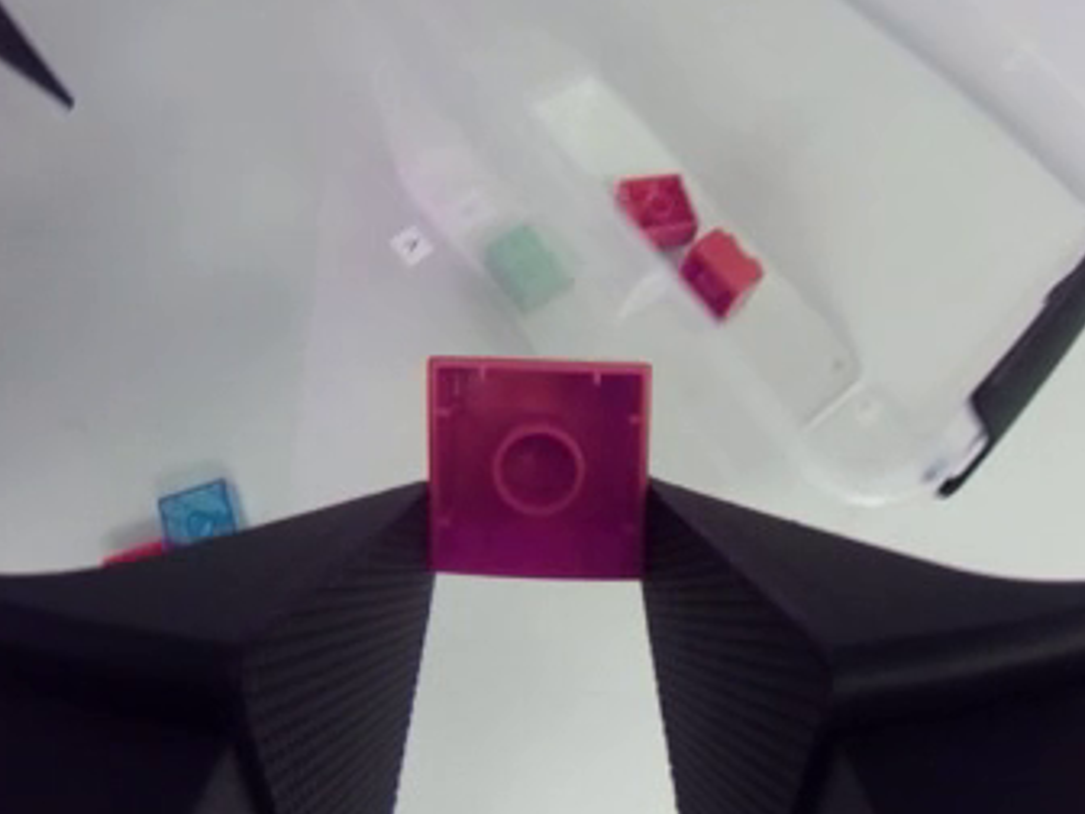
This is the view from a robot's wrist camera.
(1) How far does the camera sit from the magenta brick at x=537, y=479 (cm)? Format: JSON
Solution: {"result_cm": 10.1}
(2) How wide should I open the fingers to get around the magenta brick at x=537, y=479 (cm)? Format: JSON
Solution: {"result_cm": 3.0}
